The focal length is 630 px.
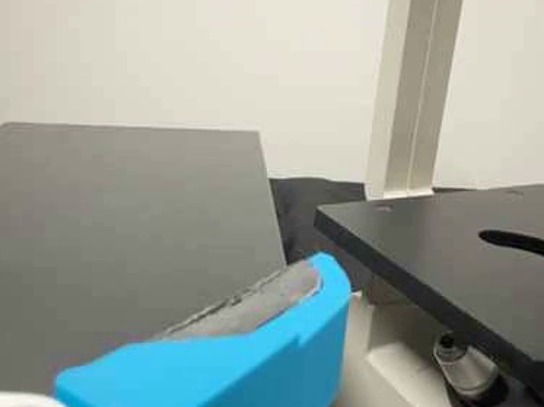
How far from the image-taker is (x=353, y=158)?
106.3 centimetres

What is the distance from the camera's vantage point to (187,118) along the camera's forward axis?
1035 millimetres

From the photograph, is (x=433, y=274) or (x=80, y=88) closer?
(x=433, y=274)

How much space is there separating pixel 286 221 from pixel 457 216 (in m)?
0.482

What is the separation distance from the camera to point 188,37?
3.257 ft

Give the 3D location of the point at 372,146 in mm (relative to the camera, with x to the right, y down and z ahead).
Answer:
(66, -38, 420)

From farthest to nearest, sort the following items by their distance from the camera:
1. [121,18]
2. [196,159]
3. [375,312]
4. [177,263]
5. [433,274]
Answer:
1. [121,18]
2. [196,159]
3. [375,312]
4. [177,263]
5. [433,274]

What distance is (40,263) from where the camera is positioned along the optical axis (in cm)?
32.8

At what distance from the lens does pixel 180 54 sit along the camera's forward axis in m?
1.002

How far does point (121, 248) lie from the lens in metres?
0.349

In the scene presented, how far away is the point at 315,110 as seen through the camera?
3.390ft

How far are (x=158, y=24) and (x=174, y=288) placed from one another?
0.761 meters

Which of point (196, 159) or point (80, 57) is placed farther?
point (80, 57)

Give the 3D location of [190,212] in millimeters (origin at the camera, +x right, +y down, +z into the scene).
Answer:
(-53, 6, 410)

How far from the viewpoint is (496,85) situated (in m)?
1.048

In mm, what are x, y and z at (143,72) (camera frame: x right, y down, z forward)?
(-206, -211, 1011)

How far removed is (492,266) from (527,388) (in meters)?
0.063

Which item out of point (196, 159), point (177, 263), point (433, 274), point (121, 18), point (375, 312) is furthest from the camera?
point (121, 18)

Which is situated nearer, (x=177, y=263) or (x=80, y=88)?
(x=177, y=263)

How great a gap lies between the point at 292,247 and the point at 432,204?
384mm

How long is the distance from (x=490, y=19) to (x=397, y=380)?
0.807 meters

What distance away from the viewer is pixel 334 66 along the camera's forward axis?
1.011m

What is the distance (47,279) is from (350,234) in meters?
0.153
